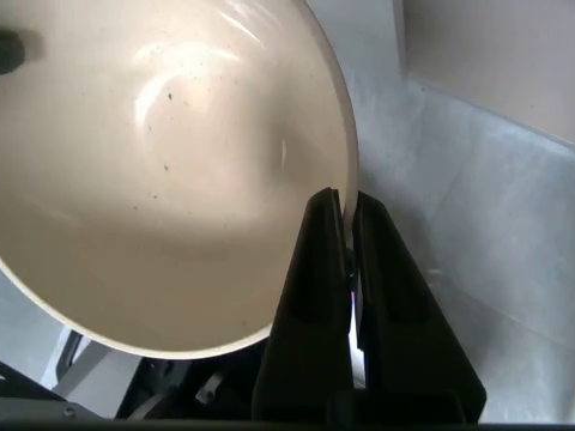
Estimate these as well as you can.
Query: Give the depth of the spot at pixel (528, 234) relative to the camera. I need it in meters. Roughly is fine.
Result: 0.58 meters
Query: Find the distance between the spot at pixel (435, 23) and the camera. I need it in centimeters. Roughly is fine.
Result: 47 centimeters
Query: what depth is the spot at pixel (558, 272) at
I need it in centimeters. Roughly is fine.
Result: 57 centimeters
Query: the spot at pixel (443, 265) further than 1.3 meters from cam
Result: no
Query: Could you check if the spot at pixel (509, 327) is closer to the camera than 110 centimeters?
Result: yes
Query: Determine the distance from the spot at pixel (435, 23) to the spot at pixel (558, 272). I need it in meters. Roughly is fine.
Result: 0.41 meters
